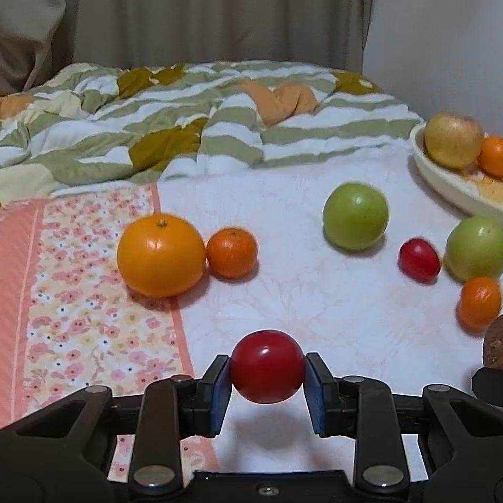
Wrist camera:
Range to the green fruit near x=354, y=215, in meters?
0.281 m.
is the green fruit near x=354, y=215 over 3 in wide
Nope.
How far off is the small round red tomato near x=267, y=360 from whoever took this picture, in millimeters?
139 mm.
